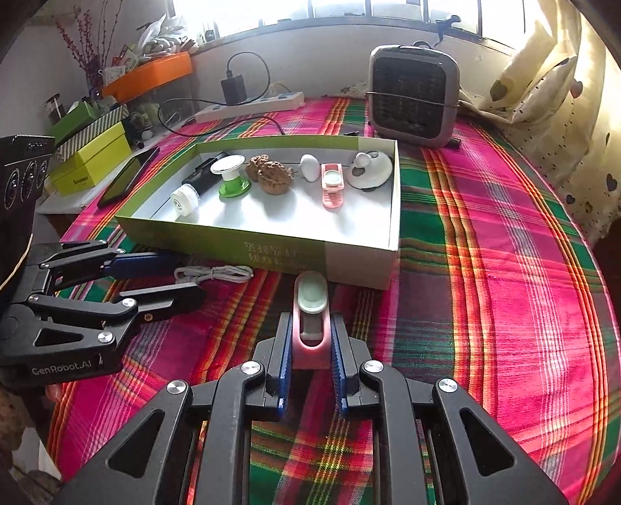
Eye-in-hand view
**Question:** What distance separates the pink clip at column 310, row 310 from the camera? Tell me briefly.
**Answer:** Approximately 11.1 cm.

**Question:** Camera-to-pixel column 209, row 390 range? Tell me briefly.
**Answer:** 6.9 cm or so.

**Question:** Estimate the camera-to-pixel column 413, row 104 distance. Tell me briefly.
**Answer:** 23.8 cm.

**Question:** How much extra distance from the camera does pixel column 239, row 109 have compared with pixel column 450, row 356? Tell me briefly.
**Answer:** Approximately 34.0 cm.

